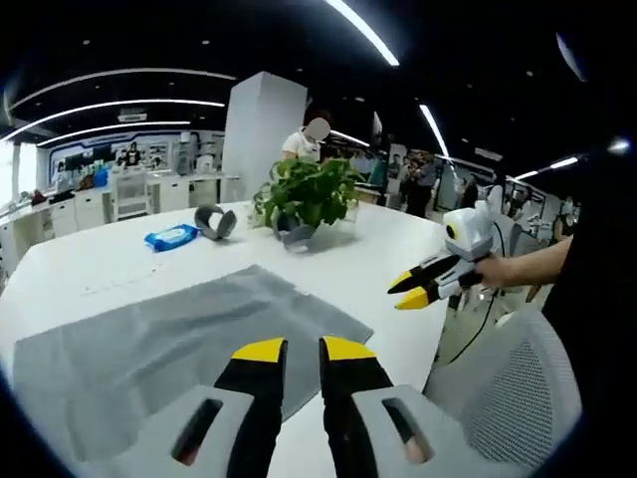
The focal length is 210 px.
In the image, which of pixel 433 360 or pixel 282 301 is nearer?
pixel 433 360

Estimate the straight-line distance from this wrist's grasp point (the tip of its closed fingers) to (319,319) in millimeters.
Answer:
263

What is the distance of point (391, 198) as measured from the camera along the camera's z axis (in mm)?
3143

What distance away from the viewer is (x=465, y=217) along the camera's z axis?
0.229 meters

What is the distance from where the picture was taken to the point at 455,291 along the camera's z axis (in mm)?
240

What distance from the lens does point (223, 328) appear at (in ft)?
1.012

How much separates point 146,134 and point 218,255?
6326 mm

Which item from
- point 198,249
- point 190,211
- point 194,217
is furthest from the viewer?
point 190,211

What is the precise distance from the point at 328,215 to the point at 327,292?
324mm

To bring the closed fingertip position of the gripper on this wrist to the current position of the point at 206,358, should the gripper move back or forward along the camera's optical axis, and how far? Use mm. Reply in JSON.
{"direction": "forward", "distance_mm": 119}

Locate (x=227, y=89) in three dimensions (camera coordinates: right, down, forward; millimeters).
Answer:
(-1839, -3388, 3472)

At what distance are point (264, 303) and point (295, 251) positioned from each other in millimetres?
275

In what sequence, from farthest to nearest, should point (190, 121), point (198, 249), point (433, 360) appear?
1. point (190, 121)
2. point (198, 249)
3. point (433, 360)

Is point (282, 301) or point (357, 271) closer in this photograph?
point (282, 301)

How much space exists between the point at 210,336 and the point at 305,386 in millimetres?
167

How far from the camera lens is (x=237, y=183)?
3.325 metres

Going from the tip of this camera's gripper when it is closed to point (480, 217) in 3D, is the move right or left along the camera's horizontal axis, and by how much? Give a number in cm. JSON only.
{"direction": "right", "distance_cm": 22.8}

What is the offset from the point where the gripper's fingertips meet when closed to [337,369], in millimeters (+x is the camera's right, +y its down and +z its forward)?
(13, 0, -52)

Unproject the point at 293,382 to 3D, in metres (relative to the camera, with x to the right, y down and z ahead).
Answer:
(-0.023, 0.187, 0.236)

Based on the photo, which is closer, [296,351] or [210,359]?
[210,359]

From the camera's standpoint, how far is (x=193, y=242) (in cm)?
61.2

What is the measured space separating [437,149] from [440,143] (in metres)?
0.193

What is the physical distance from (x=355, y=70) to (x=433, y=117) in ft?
6.874

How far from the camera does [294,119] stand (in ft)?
11.257

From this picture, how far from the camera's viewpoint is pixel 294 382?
0.236 metres

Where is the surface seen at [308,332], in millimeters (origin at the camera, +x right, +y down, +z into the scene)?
(-4, 152, 335)

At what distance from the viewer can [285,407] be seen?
0.197 meters
